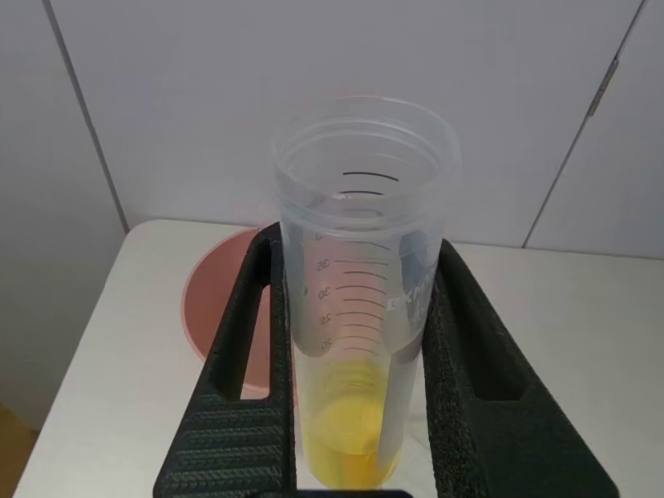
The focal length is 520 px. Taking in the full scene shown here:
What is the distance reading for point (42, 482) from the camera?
1.187 ft

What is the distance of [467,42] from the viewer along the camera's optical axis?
0.37 m

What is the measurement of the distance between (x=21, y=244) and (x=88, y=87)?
262 mm

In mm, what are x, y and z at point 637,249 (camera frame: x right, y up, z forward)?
(295, -1, 514)

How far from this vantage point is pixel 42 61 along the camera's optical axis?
38.9 cm

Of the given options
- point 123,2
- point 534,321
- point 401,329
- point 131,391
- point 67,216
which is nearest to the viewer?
point 401,329

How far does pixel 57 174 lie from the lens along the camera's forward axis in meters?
0.48

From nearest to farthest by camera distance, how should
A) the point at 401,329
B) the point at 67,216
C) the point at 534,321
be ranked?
the point at 401,329 → the point at 534,321 → the point at 67,216

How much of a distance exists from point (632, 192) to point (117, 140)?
45.3 cm

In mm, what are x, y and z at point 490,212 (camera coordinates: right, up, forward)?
(147, 33, 490)

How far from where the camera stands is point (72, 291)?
643mm

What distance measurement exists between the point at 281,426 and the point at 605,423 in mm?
415

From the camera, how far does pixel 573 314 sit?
473 millimetres

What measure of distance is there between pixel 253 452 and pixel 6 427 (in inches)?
52.14

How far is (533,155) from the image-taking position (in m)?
0.44

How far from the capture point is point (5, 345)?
0.78 m

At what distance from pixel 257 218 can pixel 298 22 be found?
20.7cm

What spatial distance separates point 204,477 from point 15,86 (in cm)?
44.9

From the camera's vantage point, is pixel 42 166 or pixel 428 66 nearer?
pixel 428 66

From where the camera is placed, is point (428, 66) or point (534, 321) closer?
point (428, 66)

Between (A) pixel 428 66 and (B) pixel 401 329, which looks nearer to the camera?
(B) pixel 401 329

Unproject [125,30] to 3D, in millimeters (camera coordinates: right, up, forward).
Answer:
(-150, 159, 370)

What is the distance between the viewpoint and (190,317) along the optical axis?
37.0 centimetres
